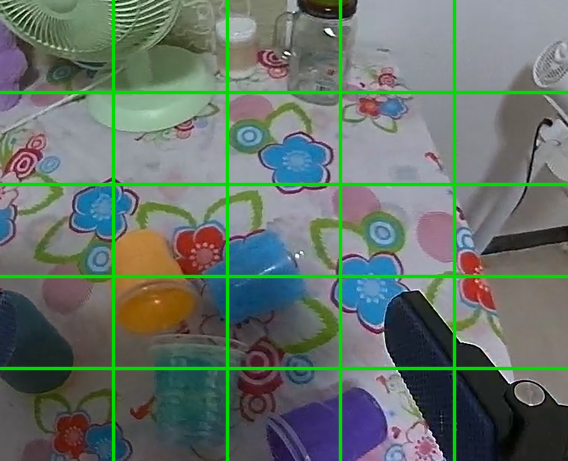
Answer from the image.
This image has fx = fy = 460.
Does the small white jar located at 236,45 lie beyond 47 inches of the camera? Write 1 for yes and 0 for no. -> 0
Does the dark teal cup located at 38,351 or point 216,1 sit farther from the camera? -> Measured from the camera, the farther of the dark teal cup located at 38,351 and point 216,1 is point 216,1.
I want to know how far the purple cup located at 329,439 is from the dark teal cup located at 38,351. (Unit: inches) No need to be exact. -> The segment joining the purple cup located at 329,439 and the dark teal cup located at 38,351 has a length of 9 inches.
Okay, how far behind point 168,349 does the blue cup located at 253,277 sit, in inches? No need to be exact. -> The blue cup located at 253,277 sits deeper in the scene than point 168,349, by 2 inches.
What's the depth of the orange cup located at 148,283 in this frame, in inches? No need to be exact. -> The camera sees the orange cup located at 148,283 at a depth of 14 inches.
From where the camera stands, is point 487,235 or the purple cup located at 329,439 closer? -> Looking at point 487,235 and the purple cup located at 329,439, the camera sits closer to the purple cup located at 329,439.
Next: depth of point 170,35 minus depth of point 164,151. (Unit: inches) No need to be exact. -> The difference in camera distance, point 170,35 minus point 164,151, is 4 inches.
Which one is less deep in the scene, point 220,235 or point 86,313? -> Of point 86,313 and point 220,235, the one nearer the lens is point 86,313.
